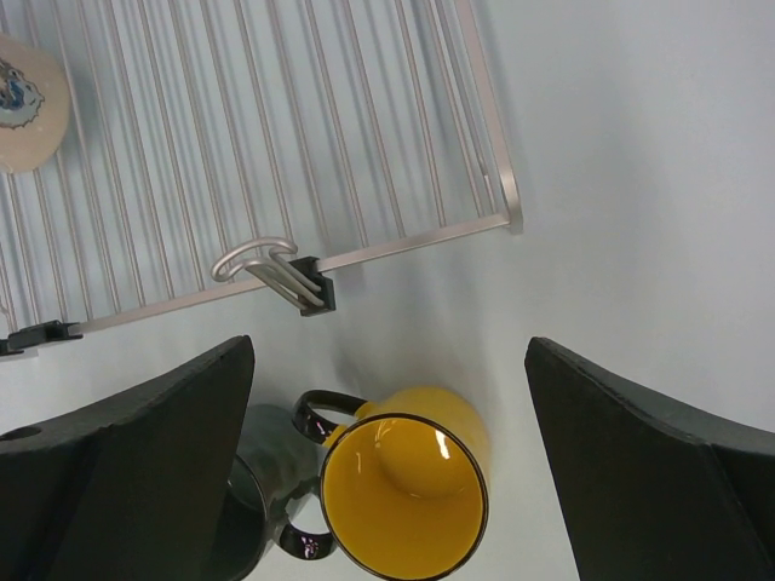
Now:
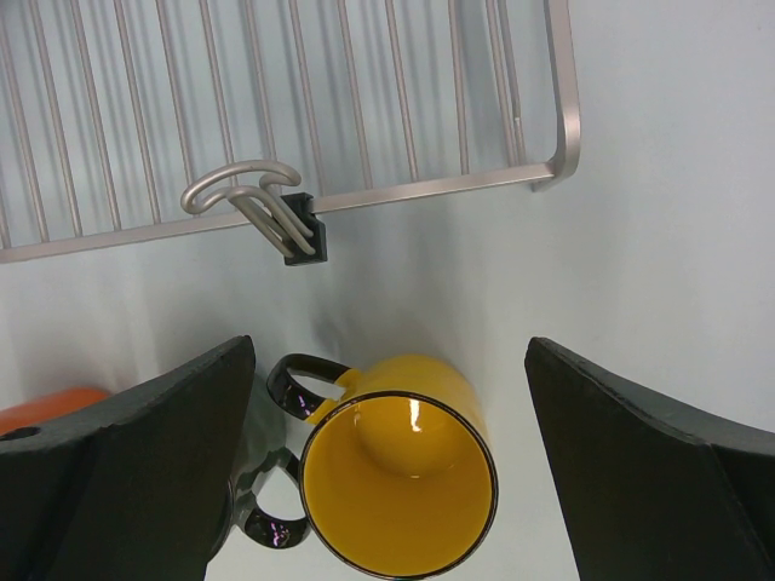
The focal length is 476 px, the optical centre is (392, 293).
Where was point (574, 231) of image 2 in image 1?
[551, 266]
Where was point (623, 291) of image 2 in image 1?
[601, 315]
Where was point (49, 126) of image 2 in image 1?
[119, 221]
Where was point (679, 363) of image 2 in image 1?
[663, 377]
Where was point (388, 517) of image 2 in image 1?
[403, 531]
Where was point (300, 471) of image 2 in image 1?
[321, 487]
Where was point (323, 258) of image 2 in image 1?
[332, 307]
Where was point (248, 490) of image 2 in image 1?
[283, 511]
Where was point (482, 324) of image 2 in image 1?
[479, 355]
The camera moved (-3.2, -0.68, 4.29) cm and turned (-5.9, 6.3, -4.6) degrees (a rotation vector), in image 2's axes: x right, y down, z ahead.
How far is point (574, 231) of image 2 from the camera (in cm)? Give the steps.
In image 1: (551, 266)
Lens distortion: small
Corrected for the turn = (551, 266) rotated by (5.9, -6.3, 4.6) degrees = (499, 229)
Parallax in x = 499 - 574 = -75 px
Pixels from centre = 499 - 392 = 107 px
Depth = (focal length × move right - pixels from centre × move ahead) / parallax = (476 × (-3.2) - 107 × 4.29) / (-75) = (-1523.2 - 459.03) / (-75) = -1982.23 / (-75) = 26.4 cm
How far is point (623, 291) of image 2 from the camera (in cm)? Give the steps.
In image 1: (601, 315)
Lens distortion: small
Corrected for the turn = (601, 315) rotated by (5.9, -6.3, 4.6) degrees = (541, 280)
Parallax in x = 541 - 623 = -82 px
Pixels from centre = 541 - 392 = 149 px
Depth = (focal length × move right - pixels from centre × move ahead) / parallax = (476 × (-3.2) - 149 × 4.29) / (-82) = (-1523.2 - 639.21) / (-82) = -2162.41 / (-82) = 26.4 cm
